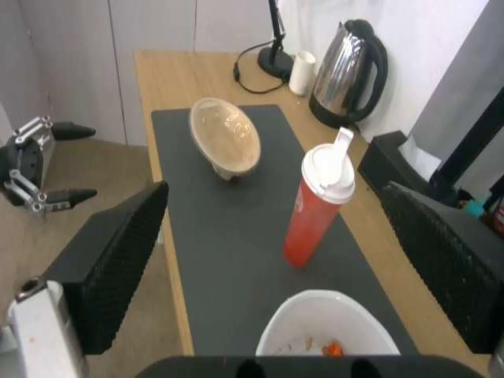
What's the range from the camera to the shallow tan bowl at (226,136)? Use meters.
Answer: 0.648 m
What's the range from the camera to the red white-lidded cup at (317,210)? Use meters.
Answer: 0.412 m
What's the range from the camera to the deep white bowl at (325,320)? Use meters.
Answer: 0.415 m
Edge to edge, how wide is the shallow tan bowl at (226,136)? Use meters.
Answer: 0.207 m
